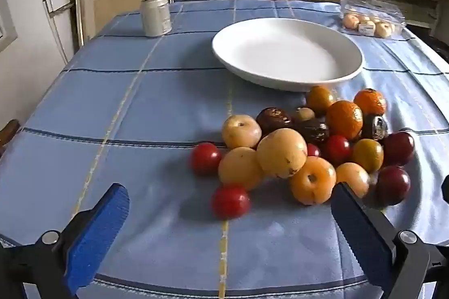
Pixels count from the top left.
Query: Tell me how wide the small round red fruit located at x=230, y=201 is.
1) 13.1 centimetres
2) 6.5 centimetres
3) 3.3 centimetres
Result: 3
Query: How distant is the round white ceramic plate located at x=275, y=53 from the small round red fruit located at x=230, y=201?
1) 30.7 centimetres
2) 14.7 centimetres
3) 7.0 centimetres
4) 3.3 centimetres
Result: 1
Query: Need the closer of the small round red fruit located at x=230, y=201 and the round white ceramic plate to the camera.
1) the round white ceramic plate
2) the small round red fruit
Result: 2
